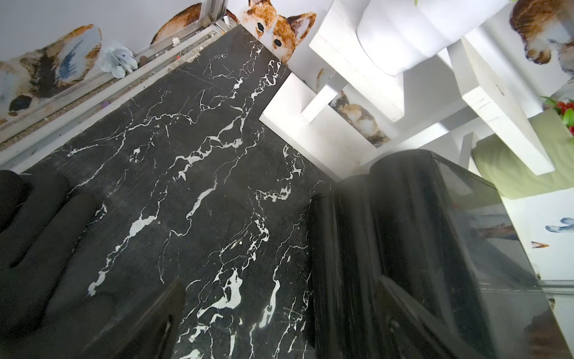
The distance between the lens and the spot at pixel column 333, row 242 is 10.4in.
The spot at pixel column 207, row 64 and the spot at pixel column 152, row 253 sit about 11.5in from each other.
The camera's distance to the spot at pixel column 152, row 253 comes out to 8.5in.
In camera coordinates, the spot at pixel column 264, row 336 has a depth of 9.3in.
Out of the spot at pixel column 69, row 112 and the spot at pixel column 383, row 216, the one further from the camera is the spot at pixel column 69, row 112.
